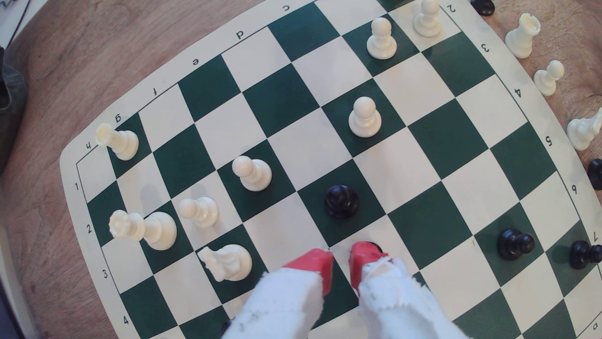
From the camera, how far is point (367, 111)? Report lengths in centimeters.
approx. 20 cm
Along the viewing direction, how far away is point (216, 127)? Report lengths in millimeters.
approx. 238 mm
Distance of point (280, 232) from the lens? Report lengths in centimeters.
approx. 22 cm
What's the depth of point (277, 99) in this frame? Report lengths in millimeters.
approx. 236 mm
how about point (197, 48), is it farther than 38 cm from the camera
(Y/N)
N
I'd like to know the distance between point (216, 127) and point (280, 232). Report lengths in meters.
approx. 0.08 m
